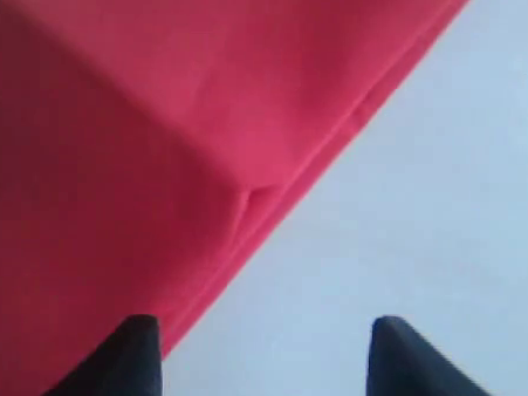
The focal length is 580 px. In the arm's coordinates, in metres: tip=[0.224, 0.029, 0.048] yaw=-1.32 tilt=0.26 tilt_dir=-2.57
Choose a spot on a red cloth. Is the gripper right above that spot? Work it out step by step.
Red cloth: at (66, 175)
Going straight down, the gripper lands at: (252, 218)
Gap right in the picture ≈ -0.048 m
Gap up in the picture ≈ 0.017 m
Picture right, in the arm's axes = (cos(yaw), sin(yaw)) = (cos(-1.32), sin(-1.32)) = (0.248, -0.969)
Picture up, in the arm's axes = (-sin(yaw), cos(yaw)) = (0.969, 0.248)
Move = gap right * picture right + gap up * picture up = -0.048 * (0.248, -0.969) + 0.017 * (0.969, 0.248) = (0.005, 0.051) m
Goal = tip + move = (0.224, 0.029) + (0.005, 0.051) = (0.229, 0.080) m
Length of the move = sqrt(0.005^2 + 0.051^2) = 0.051 m
Lined up (within 0.02 m)? 0.051 >= 0.02, so no
